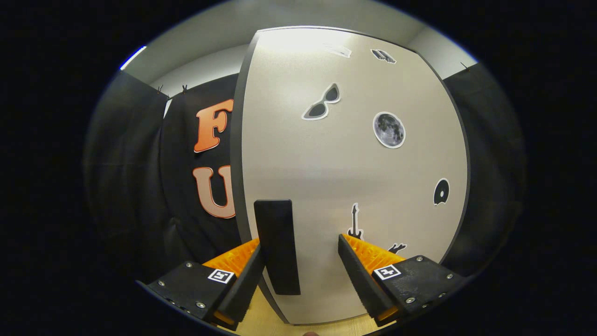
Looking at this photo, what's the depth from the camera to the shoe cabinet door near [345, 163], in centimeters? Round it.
~15 centimeters
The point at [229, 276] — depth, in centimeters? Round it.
~6 centimeters
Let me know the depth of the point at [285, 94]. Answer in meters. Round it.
~0.14 meters
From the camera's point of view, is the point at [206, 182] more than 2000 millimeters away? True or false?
false
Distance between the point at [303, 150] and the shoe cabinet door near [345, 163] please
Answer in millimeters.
~44 millimeters
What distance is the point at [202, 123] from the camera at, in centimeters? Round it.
~68 centimeters
